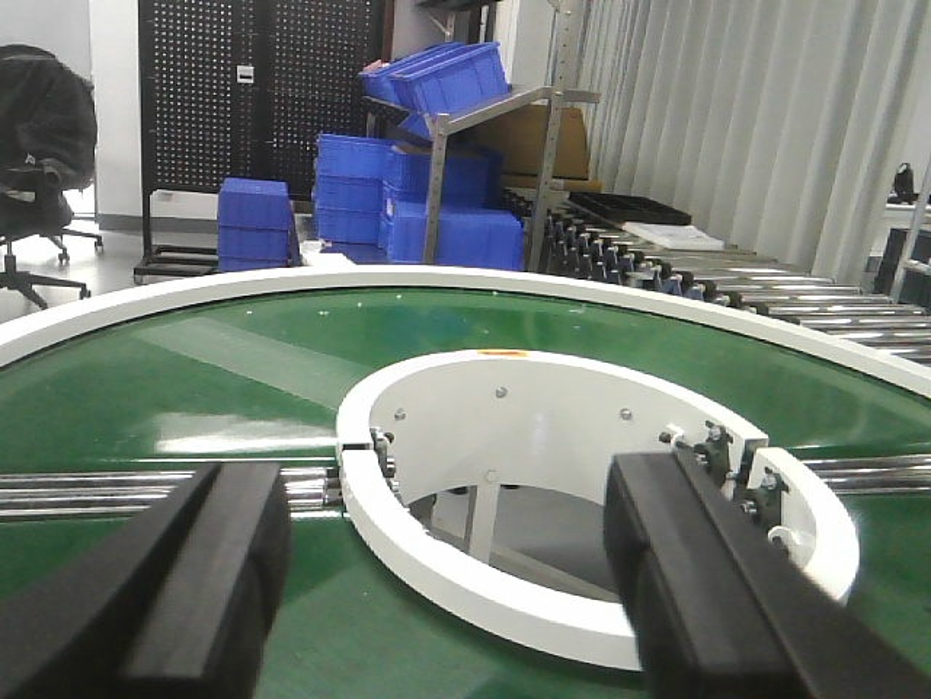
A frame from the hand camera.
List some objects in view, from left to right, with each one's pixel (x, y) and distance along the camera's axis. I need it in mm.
blue plastic bin: [242, 203], 3635 mm
blue plastic bin: [332, 192], 3533 mm
blue plastic bin: [344, 226], 3584 mm
blue plastic bin: [345, 156], 3468 mm
blue plastic bin: [454, 82], 2553 mm
blue plastic bin: [467, 236], 2548 mm
blue plastic bin: [469, 179], 3226 mm

